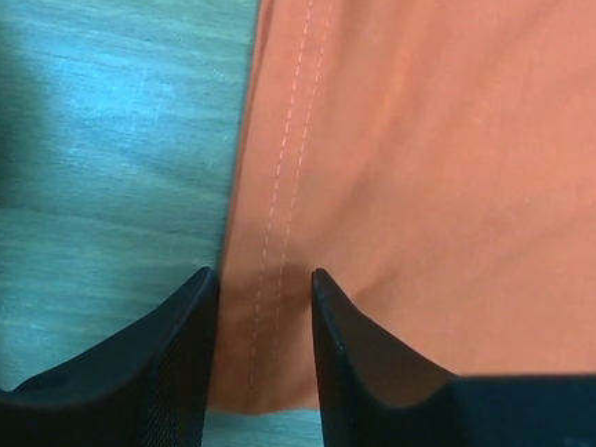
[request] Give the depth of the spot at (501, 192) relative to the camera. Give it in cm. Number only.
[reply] 16.9
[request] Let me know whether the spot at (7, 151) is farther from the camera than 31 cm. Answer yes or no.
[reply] No
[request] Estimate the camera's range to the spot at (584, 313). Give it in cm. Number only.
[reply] 18.0
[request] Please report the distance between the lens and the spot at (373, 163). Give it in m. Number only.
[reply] 0.159
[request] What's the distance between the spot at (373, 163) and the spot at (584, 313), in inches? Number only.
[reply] 3.5
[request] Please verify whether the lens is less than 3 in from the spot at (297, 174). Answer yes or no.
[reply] No
